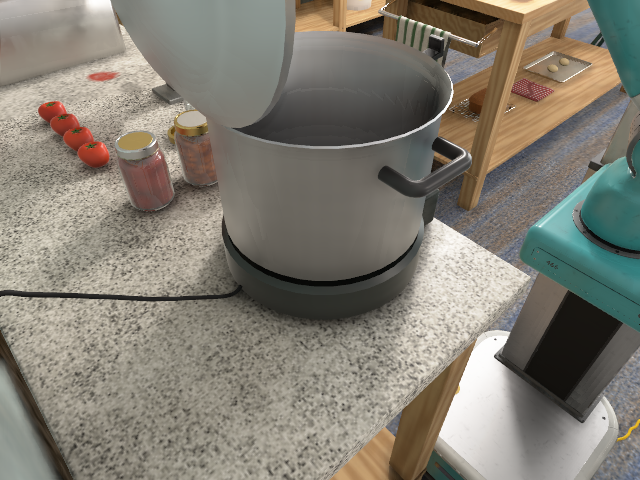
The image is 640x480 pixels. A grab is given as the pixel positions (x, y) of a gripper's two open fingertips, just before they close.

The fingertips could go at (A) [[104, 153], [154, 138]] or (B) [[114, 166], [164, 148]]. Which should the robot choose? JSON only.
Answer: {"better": "B", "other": "slips"}

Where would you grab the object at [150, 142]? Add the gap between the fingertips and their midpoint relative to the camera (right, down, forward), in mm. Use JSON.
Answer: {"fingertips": [[113, 163], [167, 151]], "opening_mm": 90, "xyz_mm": [-306, -141, 807]}

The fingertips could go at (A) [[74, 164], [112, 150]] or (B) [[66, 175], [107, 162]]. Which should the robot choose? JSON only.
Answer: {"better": "A", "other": "slips"}

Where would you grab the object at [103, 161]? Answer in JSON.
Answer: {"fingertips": [[75, 165], [115, 154]]}

